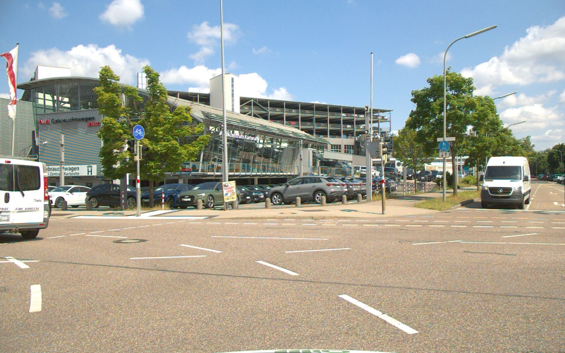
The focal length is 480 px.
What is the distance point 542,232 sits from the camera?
13287 mm

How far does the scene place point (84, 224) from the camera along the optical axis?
17.9 m

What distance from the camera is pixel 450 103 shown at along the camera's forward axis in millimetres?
29191

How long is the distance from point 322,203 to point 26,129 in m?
53.5

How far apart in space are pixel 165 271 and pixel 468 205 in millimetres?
21141

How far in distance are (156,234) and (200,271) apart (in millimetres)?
6250

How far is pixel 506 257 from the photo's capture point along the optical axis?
9.04 metres

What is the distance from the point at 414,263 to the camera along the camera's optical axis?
8640mm

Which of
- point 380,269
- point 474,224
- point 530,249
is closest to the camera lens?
point 380,269

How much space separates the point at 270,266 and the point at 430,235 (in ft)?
20.1

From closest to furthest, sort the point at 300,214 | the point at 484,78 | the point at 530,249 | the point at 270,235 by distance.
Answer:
the point at 530,249, the point at 270,235, the point at 300,214, the point at 484,78

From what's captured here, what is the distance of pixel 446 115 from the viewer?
28799 millimetres

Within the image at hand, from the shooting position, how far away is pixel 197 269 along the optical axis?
819cm

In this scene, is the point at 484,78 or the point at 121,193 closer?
the point at 121,193

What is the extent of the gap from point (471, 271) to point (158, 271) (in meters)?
5.21

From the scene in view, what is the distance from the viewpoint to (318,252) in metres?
10.0

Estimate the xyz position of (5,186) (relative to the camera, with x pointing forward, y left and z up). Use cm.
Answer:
(1088, 645, -29)

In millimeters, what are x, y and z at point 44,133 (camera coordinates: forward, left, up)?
(50627, 25889, 4110)

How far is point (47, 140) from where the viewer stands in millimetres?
50501

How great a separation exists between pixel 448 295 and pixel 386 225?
378 inches

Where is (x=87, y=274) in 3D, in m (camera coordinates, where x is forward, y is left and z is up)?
(7.96, 3.34, -1.62)

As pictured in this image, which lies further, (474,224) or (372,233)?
(474,224)
